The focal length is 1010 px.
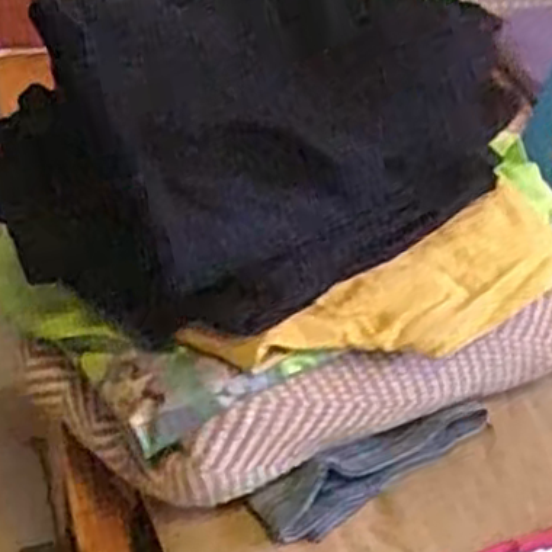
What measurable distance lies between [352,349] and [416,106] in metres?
0.134

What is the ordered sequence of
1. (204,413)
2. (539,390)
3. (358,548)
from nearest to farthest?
(204,413)
(358,548)
(539,390)

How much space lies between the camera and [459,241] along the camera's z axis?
0.594m

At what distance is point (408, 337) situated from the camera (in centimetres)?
55.6

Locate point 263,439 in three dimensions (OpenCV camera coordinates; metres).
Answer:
(-0.007, 0.089, 0.552)

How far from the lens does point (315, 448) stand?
0.580 metres

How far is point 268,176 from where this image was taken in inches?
19.91

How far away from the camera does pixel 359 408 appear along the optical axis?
0.578 m

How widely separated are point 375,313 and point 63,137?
217mm

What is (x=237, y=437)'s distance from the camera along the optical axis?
1.788ft

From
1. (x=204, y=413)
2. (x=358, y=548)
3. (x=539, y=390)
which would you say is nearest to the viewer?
(x=204, y=413)

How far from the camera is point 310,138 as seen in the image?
0.515 metres

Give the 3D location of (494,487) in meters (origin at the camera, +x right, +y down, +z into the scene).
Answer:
(0.134, 0.129, 0.626)

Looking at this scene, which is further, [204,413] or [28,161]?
[28,161]

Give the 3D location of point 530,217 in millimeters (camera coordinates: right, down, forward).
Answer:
(152, -35, 608)

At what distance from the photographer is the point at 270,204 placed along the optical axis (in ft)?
1.672

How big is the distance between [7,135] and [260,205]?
0.194 metres

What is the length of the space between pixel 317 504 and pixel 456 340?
127 mm

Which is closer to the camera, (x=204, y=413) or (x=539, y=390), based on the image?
(x=204, y=413)

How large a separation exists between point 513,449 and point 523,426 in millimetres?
17

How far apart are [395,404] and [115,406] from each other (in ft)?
0.536

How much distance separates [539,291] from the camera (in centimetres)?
59.9
